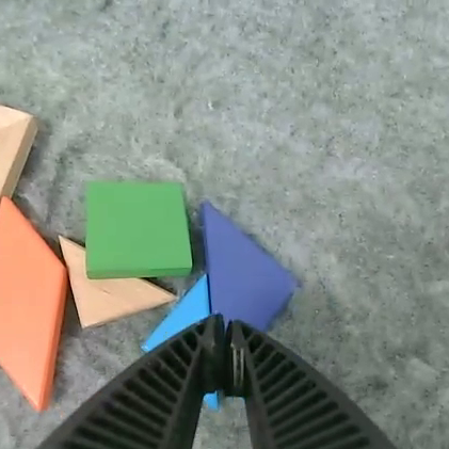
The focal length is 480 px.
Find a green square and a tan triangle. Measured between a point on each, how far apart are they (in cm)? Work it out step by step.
Green square: at (138, 227), depth ≈ 16.9 cm
Tan triangle: at (102, 300), depth ≈ 16.7 cm
Offset across the image ≈ 2.8 cm
Depth offset = 16.9 - 16.7 = 0.2 cm
Straight-line distance = √(offset across the image² + depth offset²) = √(2.8² + 0.2²) = 2.8 cm
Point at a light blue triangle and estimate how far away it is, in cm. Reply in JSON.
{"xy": [192, 308], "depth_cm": 17.0}
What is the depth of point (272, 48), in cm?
21.2
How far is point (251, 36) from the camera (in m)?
0.212
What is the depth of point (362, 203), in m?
0.200
